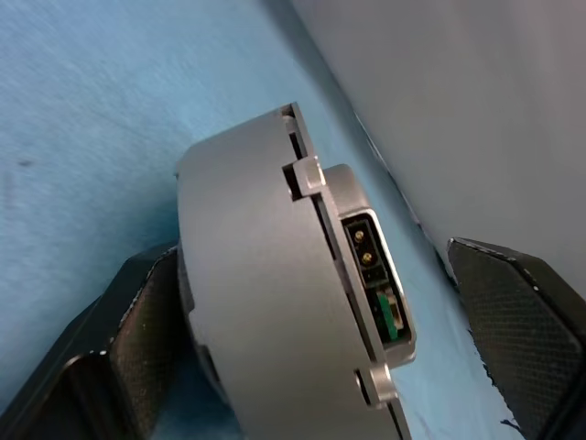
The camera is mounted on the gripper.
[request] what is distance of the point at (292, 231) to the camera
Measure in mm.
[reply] The point at (292, 231) sits about 71 millimetres away.
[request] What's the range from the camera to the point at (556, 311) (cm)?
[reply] About 6.4 centimetres.
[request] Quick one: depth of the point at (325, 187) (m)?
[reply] Approximately 0.072 metres.
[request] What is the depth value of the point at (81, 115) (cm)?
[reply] It's roughly 10.2 centimetres from the lens.
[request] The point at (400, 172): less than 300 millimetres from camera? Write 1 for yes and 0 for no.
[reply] 0
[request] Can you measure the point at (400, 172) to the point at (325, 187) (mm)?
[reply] About 452 millimetres.
